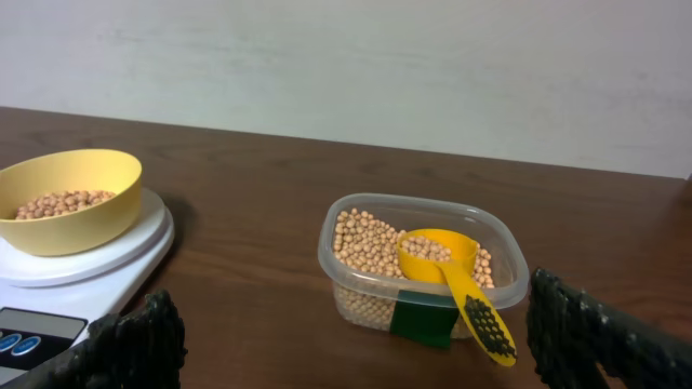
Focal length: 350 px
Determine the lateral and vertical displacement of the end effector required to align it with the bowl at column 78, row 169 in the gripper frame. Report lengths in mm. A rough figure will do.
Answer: left by 261 millimeters, then down by 49 millimeters
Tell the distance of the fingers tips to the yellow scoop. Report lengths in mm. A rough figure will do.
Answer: about 181 millimeters
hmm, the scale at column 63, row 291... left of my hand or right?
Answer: left
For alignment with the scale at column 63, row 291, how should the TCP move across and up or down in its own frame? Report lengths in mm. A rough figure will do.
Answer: left by 220 millimeters, then down by 112 millimeters
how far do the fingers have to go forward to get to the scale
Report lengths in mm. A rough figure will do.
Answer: about 142 millimeters
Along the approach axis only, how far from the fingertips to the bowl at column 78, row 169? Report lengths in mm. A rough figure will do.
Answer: about 246 millimeters
